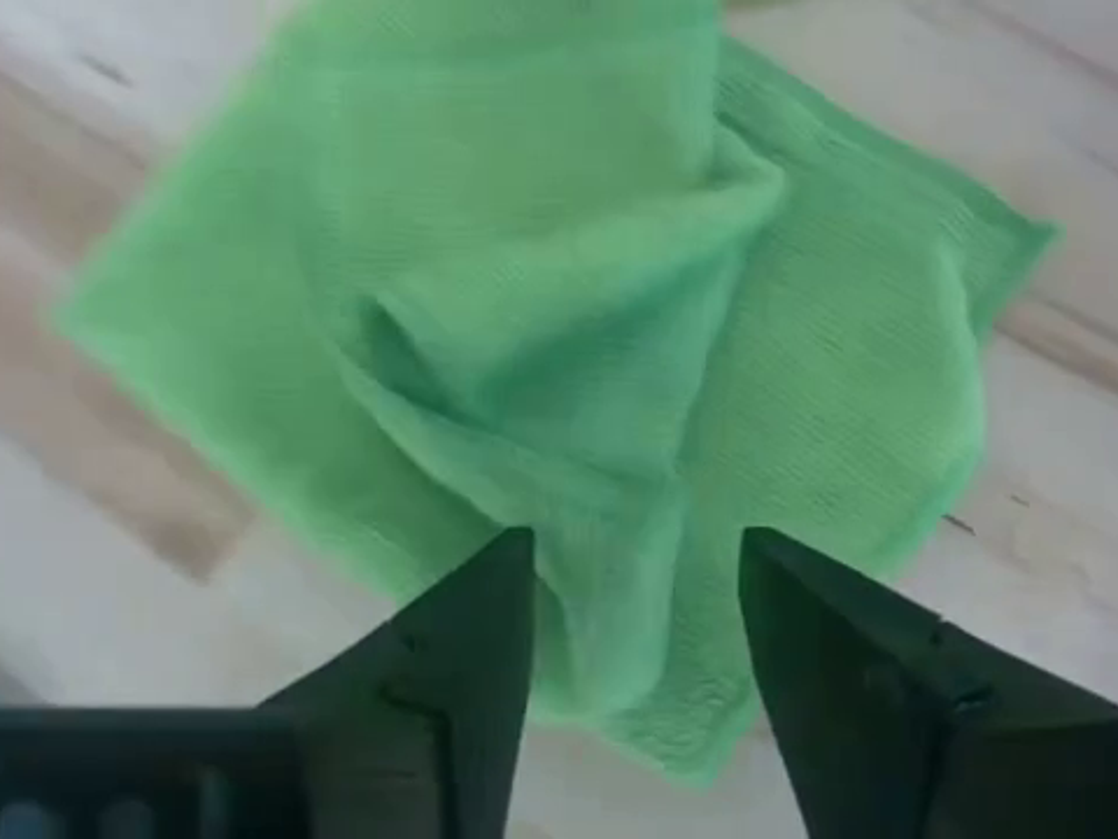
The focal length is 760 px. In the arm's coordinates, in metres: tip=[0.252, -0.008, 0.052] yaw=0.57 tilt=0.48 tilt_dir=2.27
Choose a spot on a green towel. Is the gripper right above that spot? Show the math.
Green towel: at (534, 280)
Spot straight below the gripper: (637, 539)
Offset right in the picture: about -0.021 m
Offset up in the picture: about 0.054 m
Picture right, in the arm's axes = (cos(yaw), sin(yaw)) = (cos(0.57), sin(0.57)) = (0.842, 0.540)
Picture up, in the arm's axes = (-sin(yaw), cos(yaw)) = (-0.540, 0.842)
Move = offset right * picture right + offset up * picture up = -0.021 * (0.842, 0.540) + 0.054 * (-0.540, 0.842) = (-0.047, 0.034) m
Target = tip + move = (0.252, -0.008) + (-0.047, 0.034) = (0.205, 0.026) m
Length of the move = sqrt((-0.047)^2 + 0.034^2) = 0.058 m
Lined up (within 0.02 m)? 0.058 >= 0.02, so no
